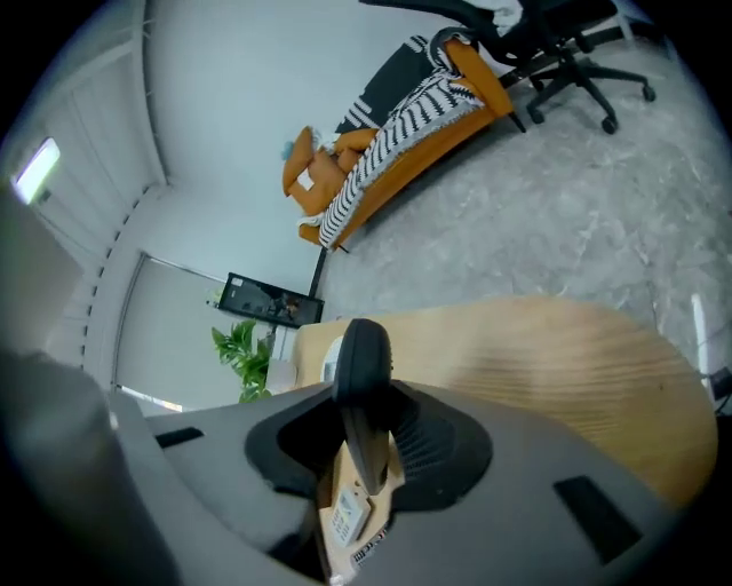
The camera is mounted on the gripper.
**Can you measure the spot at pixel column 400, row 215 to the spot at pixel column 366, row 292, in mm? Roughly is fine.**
599

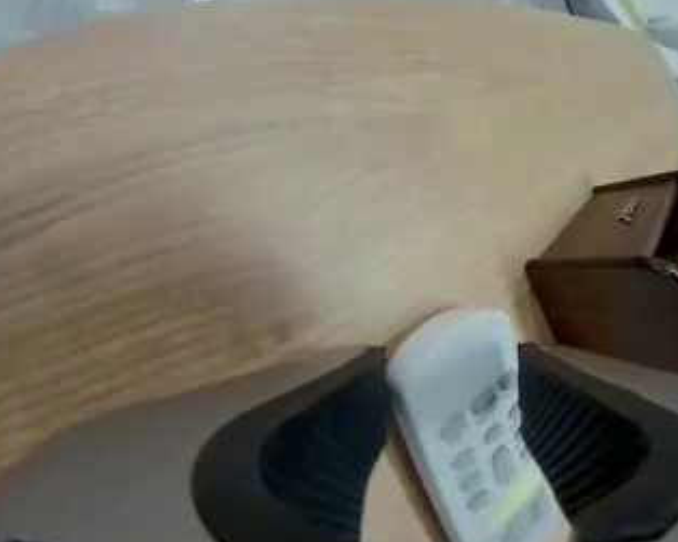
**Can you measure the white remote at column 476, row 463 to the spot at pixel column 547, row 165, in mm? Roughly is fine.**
153

